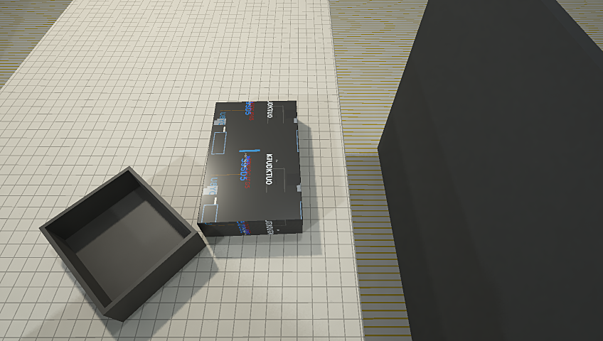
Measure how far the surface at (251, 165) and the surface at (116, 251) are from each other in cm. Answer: Around 18.3 cm
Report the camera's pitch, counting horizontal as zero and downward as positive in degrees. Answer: Around 56°
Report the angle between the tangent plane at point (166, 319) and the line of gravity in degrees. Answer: Around 90°
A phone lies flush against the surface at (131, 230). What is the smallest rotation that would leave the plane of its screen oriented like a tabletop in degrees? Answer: Around 0°
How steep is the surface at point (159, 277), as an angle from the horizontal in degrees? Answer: Around 90°
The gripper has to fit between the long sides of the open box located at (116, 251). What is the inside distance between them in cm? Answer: Around 10.1 cm
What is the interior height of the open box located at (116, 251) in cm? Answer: Around 3.6 cm
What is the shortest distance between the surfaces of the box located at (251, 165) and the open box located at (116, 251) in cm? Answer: Around 0.6 cm
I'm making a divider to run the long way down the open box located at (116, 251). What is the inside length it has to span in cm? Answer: Around 12.4 cm
